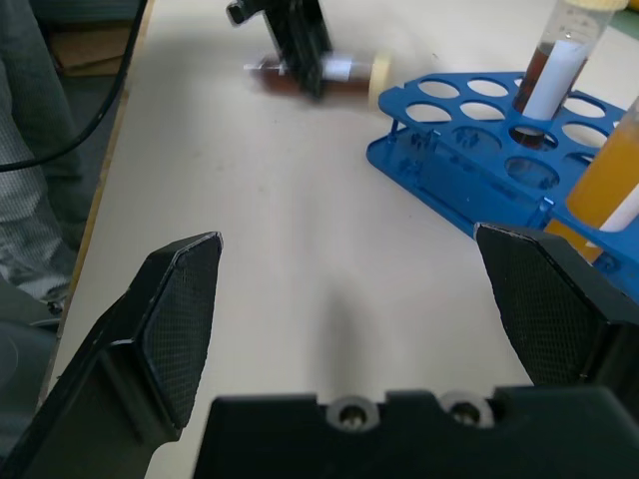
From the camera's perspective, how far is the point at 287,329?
0.17m

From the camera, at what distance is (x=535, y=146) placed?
231 mm

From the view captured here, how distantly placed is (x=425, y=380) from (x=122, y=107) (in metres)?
0.27

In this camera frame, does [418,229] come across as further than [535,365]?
Yes

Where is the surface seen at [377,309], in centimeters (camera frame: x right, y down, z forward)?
(3.0, 3.4, 18.7)

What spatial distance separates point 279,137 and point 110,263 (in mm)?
139

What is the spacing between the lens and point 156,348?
2.53 inches

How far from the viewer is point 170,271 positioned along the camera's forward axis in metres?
0.07

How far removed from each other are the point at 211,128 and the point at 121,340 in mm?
238

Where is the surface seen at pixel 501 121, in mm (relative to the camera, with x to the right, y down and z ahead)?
(112, -71, 235)

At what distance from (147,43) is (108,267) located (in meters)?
0.25

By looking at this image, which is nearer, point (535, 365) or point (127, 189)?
point (535, 365)

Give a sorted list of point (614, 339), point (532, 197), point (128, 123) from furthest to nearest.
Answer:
1. point (128, 123)
2. point (532, 197)
3. point (614, 339)

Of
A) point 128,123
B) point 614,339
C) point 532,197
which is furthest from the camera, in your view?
point 128,123

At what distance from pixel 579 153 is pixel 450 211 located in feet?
0.26

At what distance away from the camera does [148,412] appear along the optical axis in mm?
65

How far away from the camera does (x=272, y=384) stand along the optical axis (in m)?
0.16

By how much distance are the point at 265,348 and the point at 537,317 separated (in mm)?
116

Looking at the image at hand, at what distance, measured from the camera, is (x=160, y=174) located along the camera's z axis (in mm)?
241

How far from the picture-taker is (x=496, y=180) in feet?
0.66

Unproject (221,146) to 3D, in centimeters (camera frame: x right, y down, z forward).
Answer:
(-6.3, -6.2, 26.3)

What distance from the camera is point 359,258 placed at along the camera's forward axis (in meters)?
0.21

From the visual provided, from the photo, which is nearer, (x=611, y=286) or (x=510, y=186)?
(x=611, y=286)
